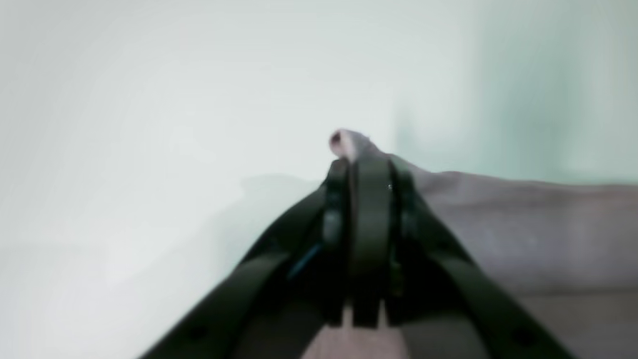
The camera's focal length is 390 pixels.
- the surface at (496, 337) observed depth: 5.7 cm
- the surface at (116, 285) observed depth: 18.1 cm
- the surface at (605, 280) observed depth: 16.8 cm
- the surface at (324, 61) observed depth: 19.5 cm
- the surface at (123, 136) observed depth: 19.0 cm
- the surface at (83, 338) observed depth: 17.8 cm
